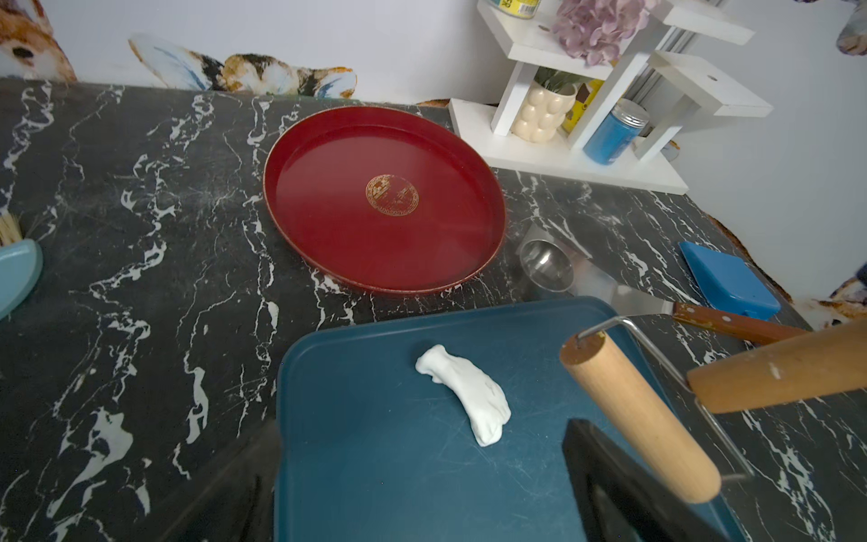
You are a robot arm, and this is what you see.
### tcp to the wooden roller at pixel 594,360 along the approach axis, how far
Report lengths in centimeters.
4.8

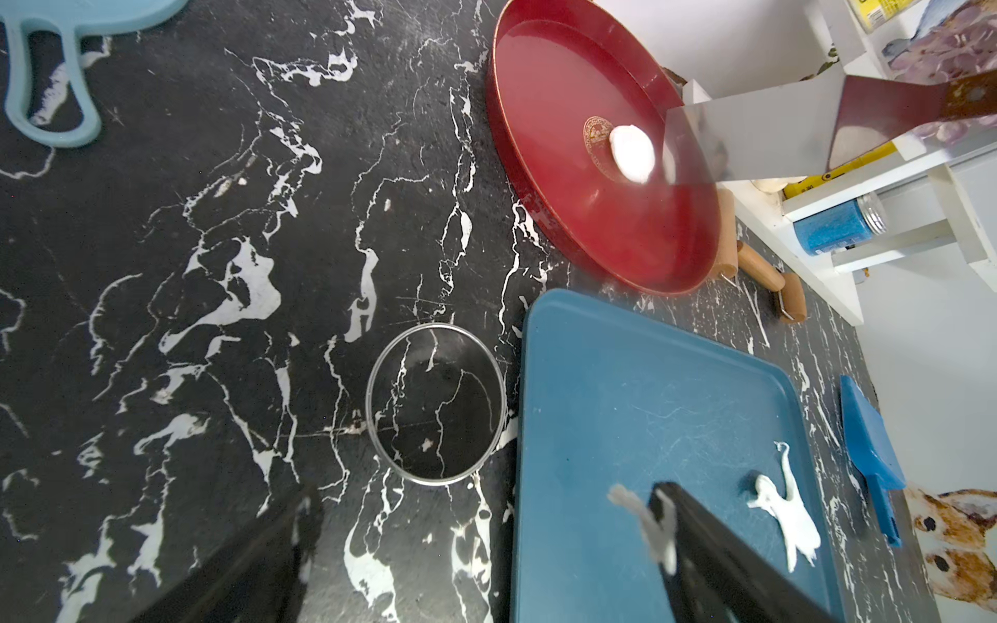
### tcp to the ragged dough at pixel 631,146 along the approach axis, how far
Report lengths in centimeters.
33.6

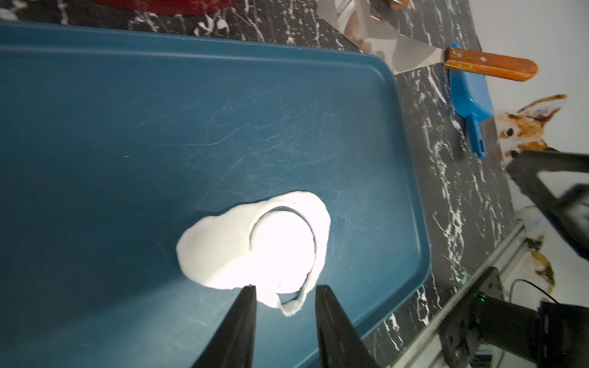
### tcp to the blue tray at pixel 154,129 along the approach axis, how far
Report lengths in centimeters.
7.7

